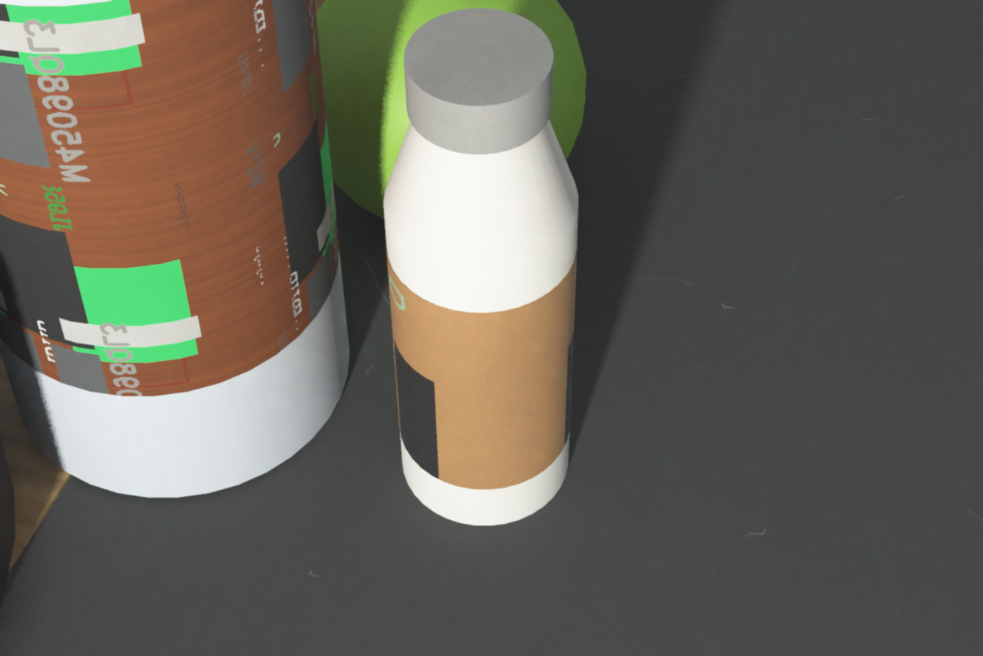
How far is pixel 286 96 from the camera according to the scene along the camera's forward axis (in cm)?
39.3

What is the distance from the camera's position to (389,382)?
1.598 feet

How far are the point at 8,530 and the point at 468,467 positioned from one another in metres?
0.112

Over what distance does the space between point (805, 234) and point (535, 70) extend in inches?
6.89

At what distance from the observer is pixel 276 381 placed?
0.446 metres

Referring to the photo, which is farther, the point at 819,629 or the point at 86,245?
the point at 819,629

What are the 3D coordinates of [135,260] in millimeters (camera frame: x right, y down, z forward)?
(-76, -15, 397)

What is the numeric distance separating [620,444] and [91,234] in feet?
0.497

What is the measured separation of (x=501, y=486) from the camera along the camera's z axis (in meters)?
0.445

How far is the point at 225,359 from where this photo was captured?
429 millimetres

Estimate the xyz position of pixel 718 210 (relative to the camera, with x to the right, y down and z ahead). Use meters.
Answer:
(0.065, -0.034, 0.528)

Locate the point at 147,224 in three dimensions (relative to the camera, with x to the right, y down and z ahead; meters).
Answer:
(-0.073, -0.022, 0.390)

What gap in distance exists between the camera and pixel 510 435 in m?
0.431

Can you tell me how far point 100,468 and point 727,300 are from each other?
0.173m

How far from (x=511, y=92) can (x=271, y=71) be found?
0.176 ft

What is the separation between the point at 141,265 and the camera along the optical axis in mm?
399

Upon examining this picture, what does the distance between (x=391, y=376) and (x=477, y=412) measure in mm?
70

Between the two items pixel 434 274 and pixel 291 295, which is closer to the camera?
pixel 434 274

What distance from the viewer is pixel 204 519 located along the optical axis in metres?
0.459

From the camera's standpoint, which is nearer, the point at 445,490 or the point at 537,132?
the point at 537,132

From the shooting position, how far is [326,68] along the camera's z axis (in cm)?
48.3
